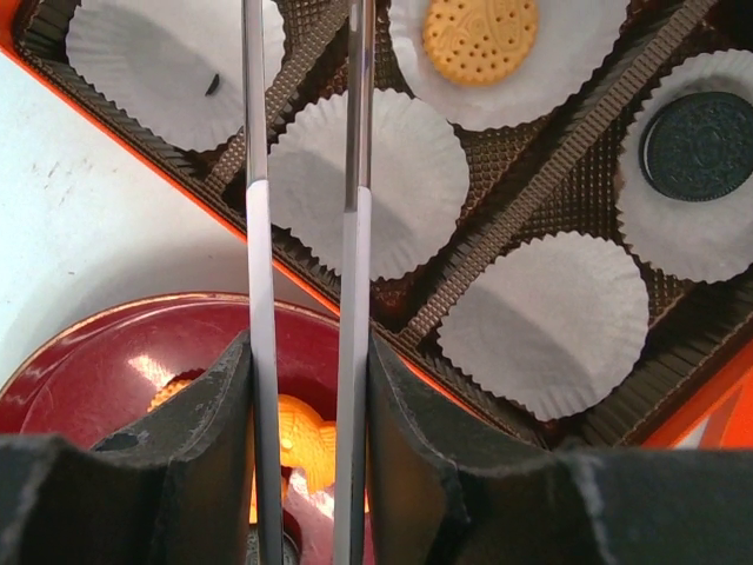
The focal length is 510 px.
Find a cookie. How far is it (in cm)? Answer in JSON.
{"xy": [479, 32], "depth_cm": 21.6}
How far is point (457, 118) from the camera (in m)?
0.226
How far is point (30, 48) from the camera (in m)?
0.205
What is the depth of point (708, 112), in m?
0.210
